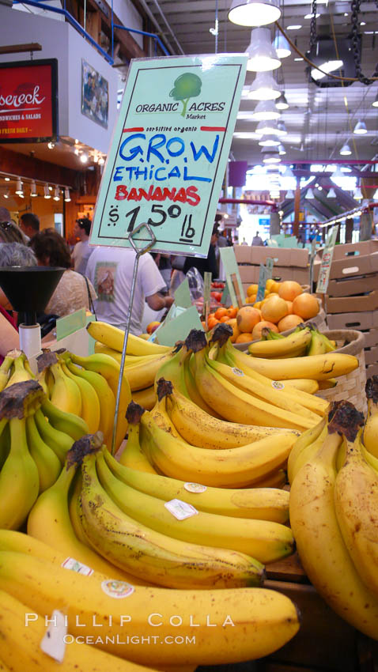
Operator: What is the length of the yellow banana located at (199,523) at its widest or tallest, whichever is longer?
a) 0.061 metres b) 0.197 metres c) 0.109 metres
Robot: b
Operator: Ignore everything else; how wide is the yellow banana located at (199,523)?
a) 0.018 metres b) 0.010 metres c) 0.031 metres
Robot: c
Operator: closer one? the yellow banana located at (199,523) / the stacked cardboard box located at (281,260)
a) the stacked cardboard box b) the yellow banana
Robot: b
